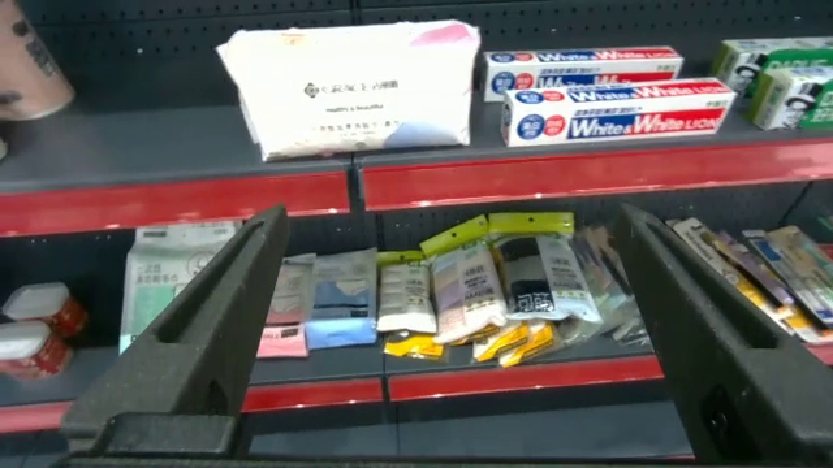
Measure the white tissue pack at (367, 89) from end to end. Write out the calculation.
Real size ≈ 20.1 cm
Edge pixels: (238, 96), (471, 85)
Apparent size = sqrt((471 - 238)^2 + (96 - 85)^2) = 233 px
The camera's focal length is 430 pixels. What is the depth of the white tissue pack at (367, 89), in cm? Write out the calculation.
Depth = focal length * real size / apparent size = 430 * 20.1 / 233 = 37.1 cm
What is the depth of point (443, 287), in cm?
78.8
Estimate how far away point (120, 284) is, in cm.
85.3
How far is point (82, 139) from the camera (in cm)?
46.4
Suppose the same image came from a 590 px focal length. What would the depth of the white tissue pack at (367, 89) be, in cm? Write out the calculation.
Depth = focal length * real size / apparent size = 590 * 20.1 / 233 = 50.9 cm
